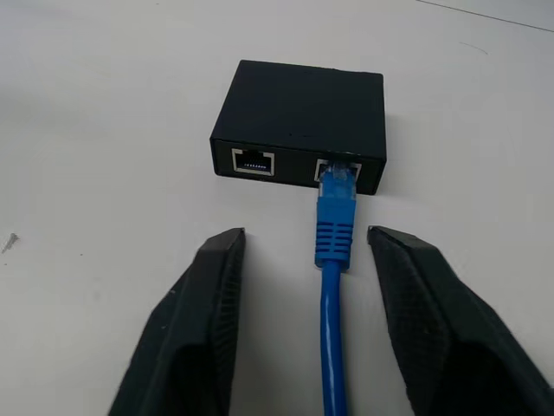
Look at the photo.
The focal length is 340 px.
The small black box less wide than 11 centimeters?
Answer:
yes
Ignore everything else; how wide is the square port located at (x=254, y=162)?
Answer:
approx. 1.4 centimeters
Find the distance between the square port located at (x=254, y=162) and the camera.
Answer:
approx. 11.5 centimeters
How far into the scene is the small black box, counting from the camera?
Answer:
approx. 11.4 centimeters
